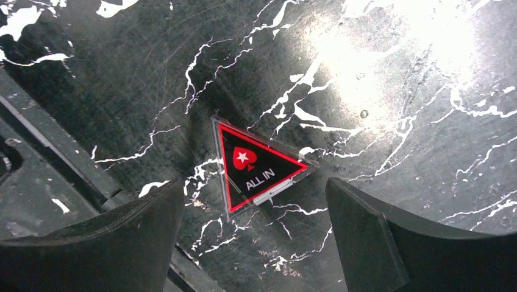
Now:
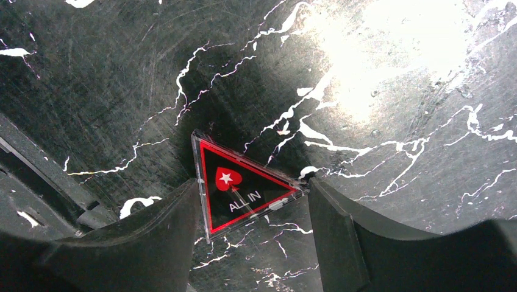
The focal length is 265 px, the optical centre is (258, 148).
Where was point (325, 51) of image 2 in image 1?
[312, 41]
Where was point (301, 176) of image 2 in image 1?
[299, 157]
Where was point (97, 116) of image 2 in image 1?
[120, 108]
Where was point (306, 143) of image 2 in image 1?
[301, 125]
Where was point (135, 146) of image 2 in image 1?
[151, 134]
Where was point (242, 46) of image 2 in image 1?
[240, 41]
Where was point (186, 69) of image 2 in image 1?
[194, 63]
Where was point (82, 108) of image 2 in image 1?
[107, 102]
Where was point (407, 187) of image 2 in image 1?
[401, 165]
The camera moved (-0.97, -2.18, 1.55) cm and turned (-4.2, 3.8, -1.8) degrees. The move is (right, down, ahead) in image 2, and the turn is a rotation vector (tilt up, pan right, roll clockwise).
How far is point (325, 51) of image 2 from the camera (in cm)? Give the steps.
Same point in image 1: (312, 41)
Lens distortion: small
With the camera's turn undone = (312, 41) rotated by (4.2, -3.8, 1.8) degrees = (299, 21)
Shift in y = 21 − 51 = -30 px
Pixels from centre = 21 − 148 = -127 px
Depth = (focal length × move down − pixels from centre × move ahead) / shift = (265 × (-2.18) − (-127) × 1.55) / (-30) = (-577.7 − (-196.85)) / (-30) = -380.85 / (-30) = 12.7 cm
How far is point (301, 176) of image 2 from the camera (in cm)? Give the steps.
Same point in image 1: (299, 157)
Lens distortion: small
With the camera's turn undone = (299, 157) rotated by (4.2, -3.8, 1.8) degrees = (281, 139)
Shift in y = 139 − 176 = -37 px
Pixels from centre = 139 − 148 = -9 px
Depth = (focal length × move down − pixels from centre × move ahead) / shift = (265 × (-2.18) − (-9) × 1.55) / (-37) = (-577.7 − (-13.95)) / (-37) = -563.75 / (-37) = 15.2 cm
